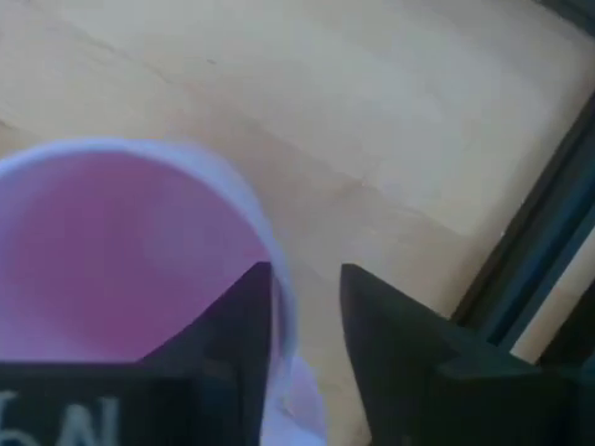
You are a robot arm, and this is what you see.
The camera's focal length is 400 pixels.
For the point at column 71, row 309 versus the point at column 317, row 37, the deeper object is the point at column 317, row 37.
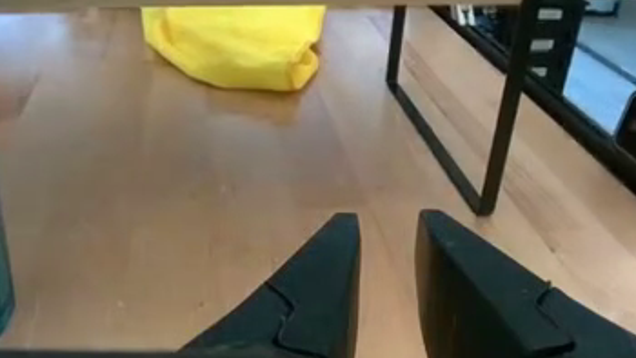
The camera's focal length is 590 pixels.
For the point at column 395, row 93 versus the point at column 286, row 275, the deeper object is the point at column 395, row 93.
